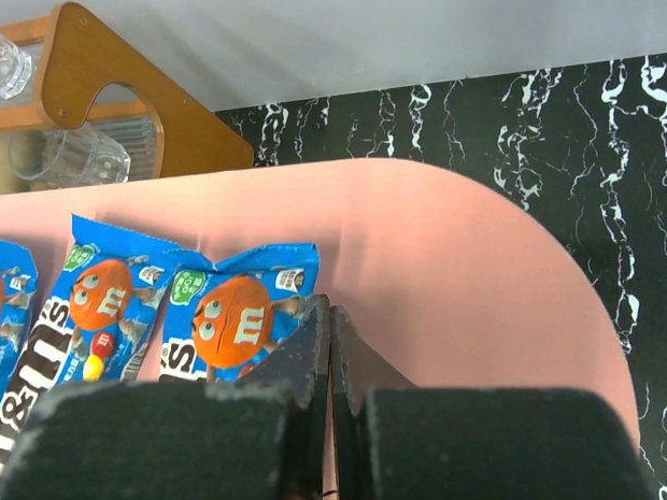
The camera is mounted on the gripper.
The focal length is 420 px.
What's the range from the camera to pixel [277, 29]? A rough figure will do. approximately 47 centimetres
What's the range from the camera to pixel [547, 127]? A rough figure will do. approximately 49 centimetres
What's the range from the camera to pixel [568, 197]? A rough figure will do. approximately 47 centimetres
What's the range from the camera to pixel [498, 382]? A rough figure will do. approximately 13 centimetres
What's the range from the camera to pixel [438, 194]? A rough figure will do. approximately 15 centimetres
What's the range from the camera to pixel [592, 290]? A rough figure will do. approximately 13 centimetres
